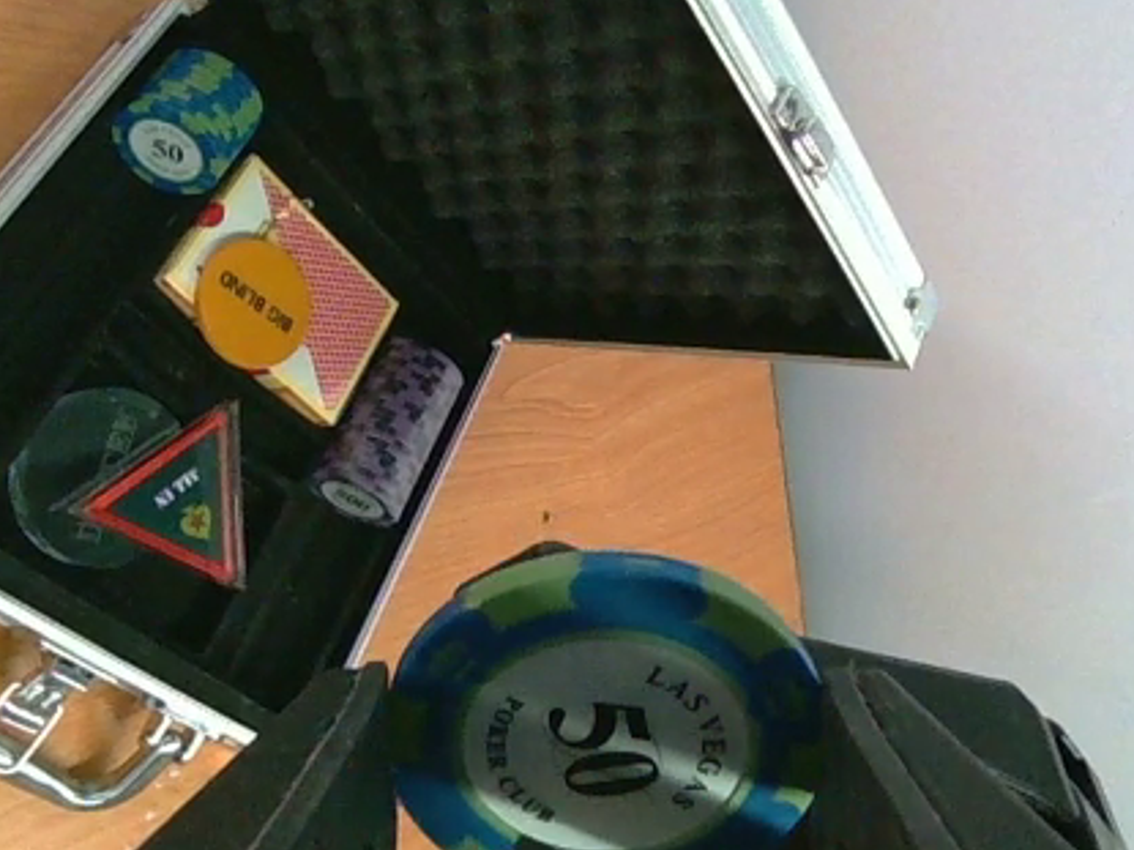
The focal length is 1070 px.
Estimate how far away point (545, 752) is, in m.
0.096
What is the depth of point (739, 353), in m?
0.415
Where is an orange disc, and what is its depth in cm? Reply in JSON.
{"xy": [247, 293], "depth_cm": 39.6}
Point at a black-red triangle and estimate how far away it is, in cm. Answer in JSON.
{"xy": [173, 498], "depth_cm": 37.5}
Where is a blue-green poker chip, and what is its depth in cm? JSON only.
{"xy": [605, 720], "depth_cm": 9.5}
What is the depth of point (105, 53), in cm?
38.7
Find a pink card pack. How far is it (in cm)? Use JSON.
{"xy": [342, 337], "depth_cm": 43.4}
